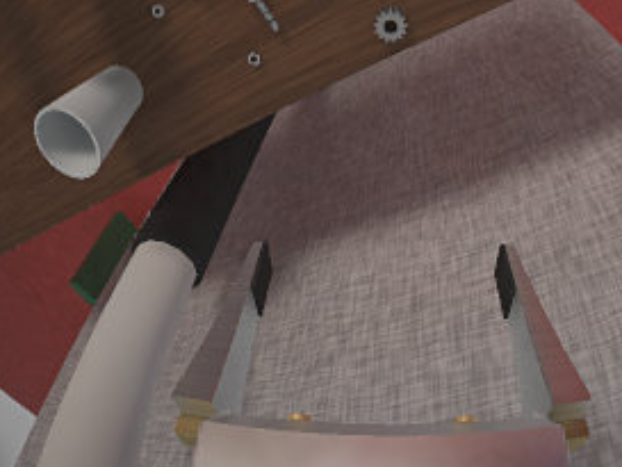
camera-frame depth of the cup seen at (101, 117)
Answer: 14.2 in
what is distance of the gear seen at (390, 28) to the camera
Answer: 13.4 in
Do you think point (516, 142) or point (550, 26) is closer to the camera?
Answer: Point (516, 142)
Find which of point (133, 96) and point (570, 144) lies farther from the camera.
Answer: Point (570, 144)
